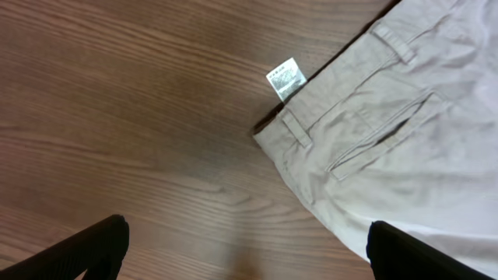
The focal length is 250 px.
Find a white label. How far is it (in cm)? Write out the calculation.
Location: (285, 78)
Endpoints: (274, 88), (300, 71)
Apparent size = √((300 − 274)² + (88 − 71)²) = 31 px
Actual size ≈ 3.6 cm
Depth = focal length × actual size ÷ apparent size = 250 × 3.6 ÷ 31 = 29.0 cm
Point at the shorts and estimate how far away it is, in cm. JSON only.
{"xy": [379, 141], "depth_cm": 30.6}
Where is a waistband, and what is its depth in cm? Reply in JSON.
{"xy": [381, 49], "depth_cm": 27.9}
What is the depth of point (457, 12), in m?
0.269
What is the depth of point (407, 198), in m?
0.319
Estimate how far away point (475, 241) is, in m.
0.320
